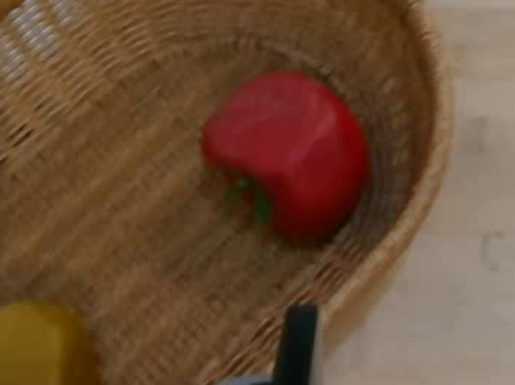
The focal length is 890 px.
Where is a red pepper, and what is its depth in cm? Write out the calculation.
Pixel: (284, 135)
Endpoints: (235, 90), (352, 209)
Size in the image = √((352 - 235)² + (209 - 90)²) = 167 px
Real size ≈ 8.0 cm
Distance from the camera = focal length · real size / size in the image = 890 · 8.0 / 167 = 42.6 cm
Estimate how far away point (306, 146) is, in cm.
40.4
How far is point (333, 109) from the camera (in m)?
0.412
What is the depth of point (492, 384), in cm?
42.3
